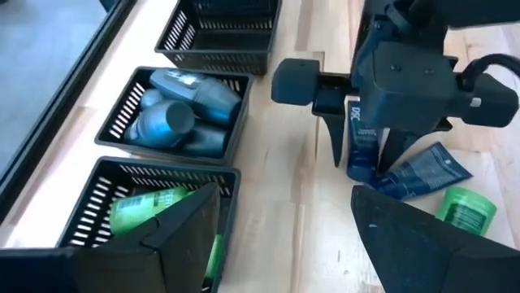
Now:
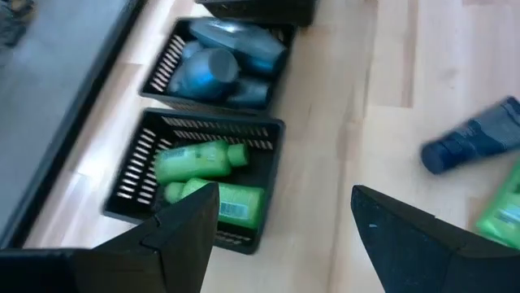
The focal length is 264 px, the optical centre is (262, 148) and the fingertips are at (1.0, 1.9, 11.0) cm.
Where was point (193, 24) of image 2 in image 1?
[153, 74]
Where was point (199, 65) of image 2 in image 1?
[157, 117]
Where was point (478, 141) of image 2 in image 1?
[410, 181]
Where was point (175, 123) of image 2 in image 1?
[132, 170]
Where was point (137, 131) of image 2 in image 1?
[92, 180]
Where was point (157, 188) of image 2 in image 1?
[112, 238]
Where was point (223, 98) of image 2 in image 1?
[181, 146]
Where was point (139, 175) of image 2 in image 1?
[92, 226]
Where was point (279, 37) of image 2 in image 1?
[235, 87]
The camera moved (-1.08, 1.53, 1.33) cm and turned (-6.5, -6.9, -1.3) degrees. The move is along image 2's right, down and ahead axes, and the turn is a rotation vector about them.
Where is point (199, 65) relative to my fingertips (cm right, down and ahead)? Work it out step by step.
Same point in image 1: (157, 117)
Lens distortion: small
Without the rotation = (157, 117) rotated by (6.5, 6.9, 1.3) degrees = (192, 86)
Parallax in y = 86 - 65 = 21 px
Pixels from centre = 86 - 148 = -62 px
Depth = (focal length * move down - pixels from centre * move ahead) / parallax = (264 * 1.53 - (-62) * 1.33) / 21 = (403.92 - (-82.46)) / 21 = 486.38 / 21 = 23.2 cm
Right of the camera = (x - centre x) * depth / focal length = (199 - 262) * 23.2 / 264 = -5.5 cm
Down from the camera = (y - centre y) * depth / focal length = (65 - 148) * 23.2 / 264 = -7.3 cm
From the fingertips = (right, down, depth) - fingertips = (-5.5, -7.3, 23.2) - (1.0, 1.9, 11.0) = (-6.5, -9.2, 12.2) cm
Between the fingers? no
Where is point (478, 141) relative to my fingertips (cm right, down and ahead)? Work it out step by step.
Same point in image 1: (410, 181)
Lens distortion: small
Without the rotation = (410, 181) rotated by (6.5, 6.9, 1.3) degrees = (453, 156)
Parallax in x = 453 - 478 = -25 px
Pixels from centre = 453 - 262 = 191 px
Depth = (focal length * move right - pixels from centre * move ahead) / parallax = (264 * (-1.08) - 191 * 1.33) / (-25) = (-285.12 - 254.03) / (-25) = -539.15 / (-25) = 21.6 cm
Right of the camera ~ 18.0 cm
Down from the camera ~ -0.6 cm
From the fingertips = (right, down, depth) - fingertips = (18.0, -0.6, 21.6) - (1.0, 1.9, 11.0) = (17.0, -2.5, 10.6) cm
Between the fingers? no
